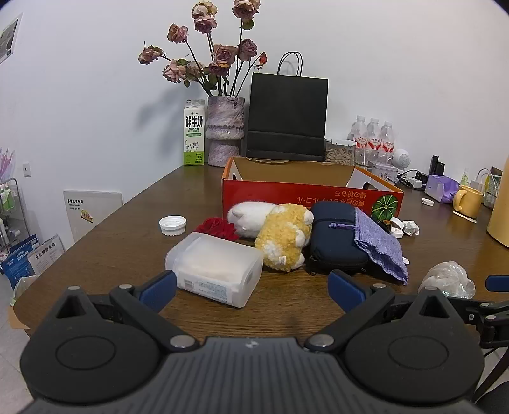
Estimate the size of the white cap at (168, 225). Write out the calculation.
Physical span ≈ 4.2 cm
Endpoints: (158, 225), (186, 225)
Apparent span = 186 − 158 = 28 px
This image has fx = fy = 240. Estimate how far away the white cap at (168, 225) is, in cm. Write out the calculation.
Distance from the camera = focal length × physical span / apparent span = 240 × 4.2 / 28 = 36.0 cm
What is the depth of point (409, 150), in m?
0.829
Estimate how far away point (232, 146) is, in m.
0.781
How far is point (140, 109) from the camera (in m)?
0.838
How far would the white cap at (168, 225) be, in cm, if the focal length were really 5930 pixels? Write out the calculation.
Distance from the camera = focal length × physical span / apparent span = 5930 × 4.2 / 28 = 889.5 cm
